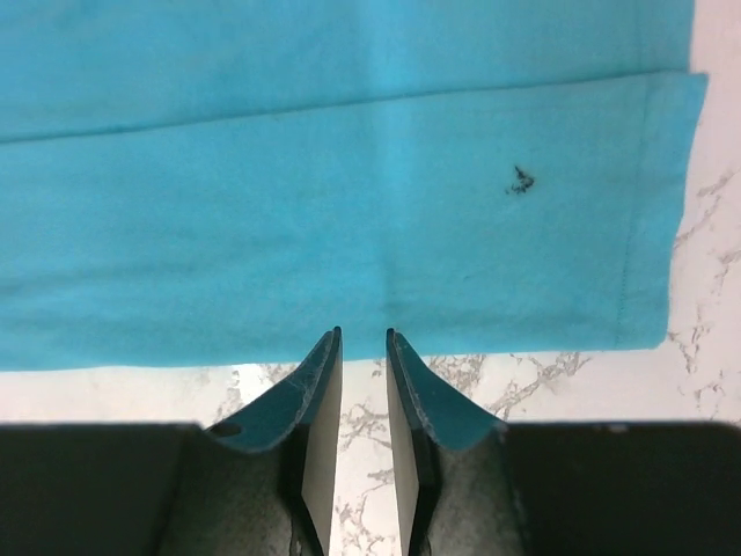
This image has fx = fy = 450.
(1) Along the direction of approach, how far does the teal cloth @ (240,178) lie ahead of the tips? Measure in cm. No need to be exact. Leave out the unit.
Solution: 8
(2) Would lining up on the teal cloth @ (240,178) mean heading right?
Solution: no
